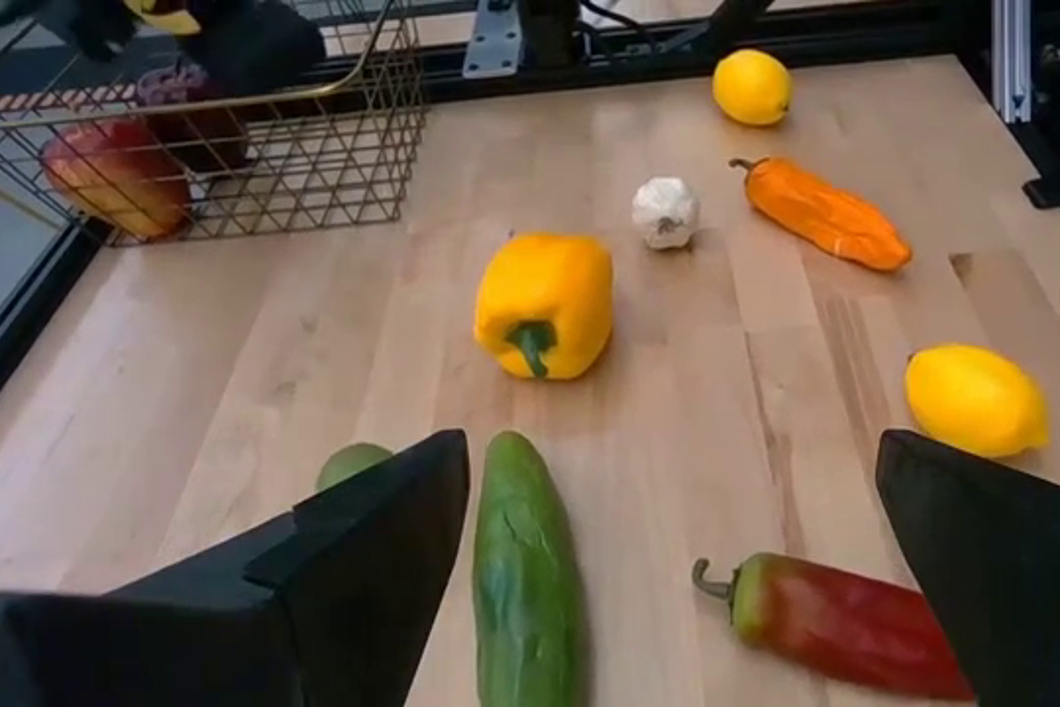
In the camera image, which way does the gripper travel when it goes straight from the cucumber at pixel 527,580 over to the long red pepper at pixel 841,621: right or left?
Right.
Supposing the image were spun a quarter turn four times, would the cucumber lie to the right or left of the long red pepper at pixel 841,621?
Left.
